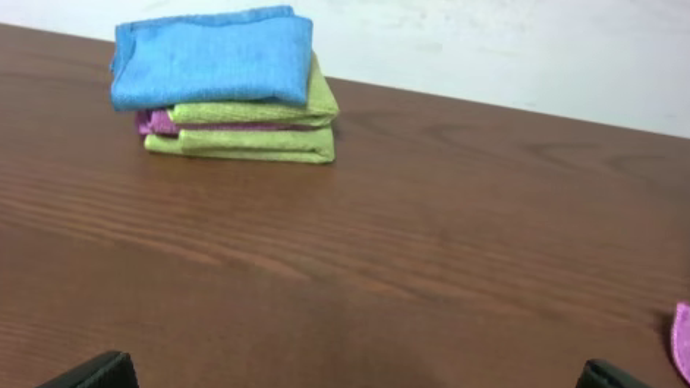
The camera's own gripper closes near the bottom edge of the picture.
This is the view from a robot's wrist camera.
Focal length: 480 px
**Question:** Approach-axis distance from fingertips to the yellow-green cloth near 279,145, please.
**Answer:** The fingertips would come level with the yellow-green cloth near 279,145 after a forward move of 341 mm.

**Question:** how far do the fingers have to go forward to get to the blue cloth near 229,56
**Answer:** The blue cloth near 229,56 lies ahead of the gripper tips, along the gripper axis, by 355 mm.

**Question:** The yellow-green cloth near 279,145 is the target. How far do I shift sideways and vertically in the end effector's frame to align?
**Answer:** Aligning the claw with the yellow-green cloth near 279,145 in the end effector's frame takes 66 mm left and 63 mm down.

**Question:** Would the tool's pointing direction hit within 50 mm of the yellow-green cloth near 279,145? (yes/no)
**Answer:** No

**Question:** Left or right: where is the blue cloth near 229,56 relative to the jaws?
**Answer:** Relative to the gripper, the blue cloth near 229,56 is on the left.

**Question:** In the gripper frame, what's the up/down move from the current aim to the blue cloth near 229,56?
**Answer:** The gripper-frame vertical offset from the gripper line to the blue cloth near 229,56 comes out to 13 mm up.

